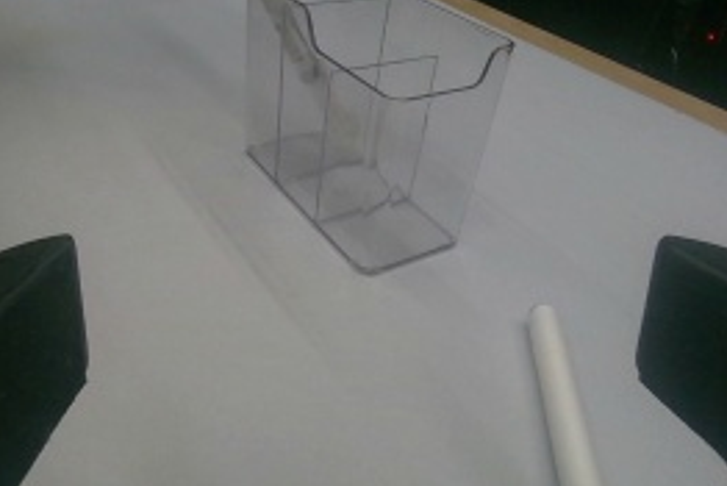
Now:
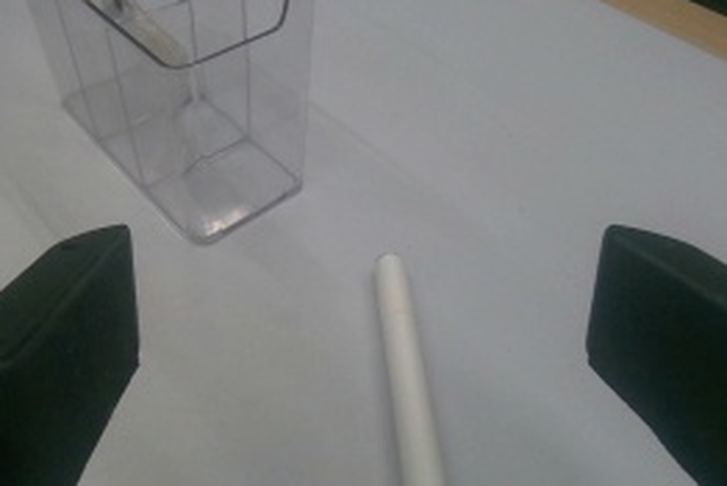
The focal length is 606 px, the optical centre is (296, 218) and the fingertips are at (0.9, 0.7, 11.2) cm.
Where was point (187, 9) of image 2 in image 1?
[375, 73]
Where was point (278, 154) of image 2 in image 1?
[436, 214]
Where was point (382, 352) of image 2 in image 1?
[536, 386]
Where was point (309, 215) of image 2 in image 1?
[462, 267]
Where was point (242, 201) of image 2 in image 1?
[404, 245]
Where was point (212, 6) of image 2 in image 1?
[402, 73]
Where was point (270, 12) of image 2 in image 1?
[467, 75]
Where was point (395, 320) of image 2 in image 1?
[552, 357]
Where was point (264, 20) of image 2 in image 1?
[461, 81]
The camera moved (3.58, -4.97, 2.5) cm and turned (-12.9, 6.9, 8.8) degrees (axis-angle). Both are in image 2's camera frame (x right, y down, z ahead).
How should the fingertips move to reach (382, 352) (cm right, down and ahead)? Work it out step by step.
In image 1: (536, 386)
Lens distortion: small
With the camera's turn undone = (536, 386) rotated by (12.9, -6.9, -8.8) degrees = (460, 212)
Disparity in y = 212 − 352 = -140 px
Pixels from centre = 212 − 218 = -6 px
Depth = (focal length × move down − pixels from centre × move ahead) / disparity = (606 × (-4.97) − (-6) × 2.5) / (-140) = (-3011.82 − (-15)) / (-140) = -2996.82 / (-140) = 21.4 cm
Right of the camera = (x − centre x) × depth / focal length = (382 − 296) × 21.4 / 606 = 3.0 cm
Down from the camera = (y − centre y) × depth / focal length = (352 − 218) × 21.4 / 606 = 4.7 cm
Offset = (right, down, depth) − fingertips = (3.0, 4.7, 21.4) − (0.9, 0.7, 11.2) = (2.1, 4.0, 10.2) cm
Would the fingertips close on that exact spot? no
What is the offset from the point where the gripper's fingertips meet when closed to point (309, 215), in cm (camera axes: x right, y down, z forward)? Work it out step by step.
In image 1: (462, 267)
Lens distortion: small
With the camera's turn undone = (462, 267) rotated by (12.9, -6.9, -8.8) degrees = (382, 110)
Disparity in y = 110 − 215 = -105 px
Pixels from centre = 110 − 218 = -108 px
Depth = (focal length × move down − pixels from centre × move ahead) / disparity = (606 × (-4.97) − (-108) × 2.5) / (-105) = (-3011.82 − (-270)) / (-105) = -2741.82 / (-105) = 26.1 cm
Right of the camera = (x − centre x) × depth / focal length = (309 − 296) × 26.1 / 606 = 0.6 cm
Down from the camera = (y − centre y) × depth / focal length = (215 − 218) × 26.1 / 606 = -0.1 cm
Offset = (right, down, depth) − fingertips = (0.6, -0.1, 26.1) − (0.9, 0.7, 11.2) = (-0.3, -0.8, 14.9) cm
Would the fingertips close on that exact spot? no
